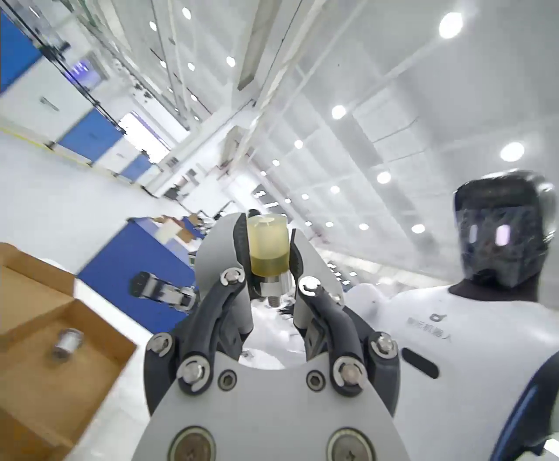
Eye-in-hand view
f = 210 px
Operator: Given pixel (71, 415) and pixel (377, 138), return the one closer to the camera.
Robot: pixel (71, 415)
Operator: The yellowish cylinder at (267, 245) or pixel (158, 346): which one is nearer the camera?
Robot: pixel (158, 346)
Operator: I need to know which of pixel (307, 299) and pixel (60, 141) is farther from the camera.
Robot: pixel (60, 141)
Operator: How far from the camera would you say pixel (161, 19) is (feet)? Leave out the unit.
Robot: 12.9
Operator: Give the depth of pixel (317, 190) relative to the camera. I need it in feet. Leave out the unit.
Robot: 19.2
Operator: What's the straight distance from the yellowish cylinder at (267, 245) over to pixel (60, 141) (feet)? Leave out the unit.
Robot: 17.1
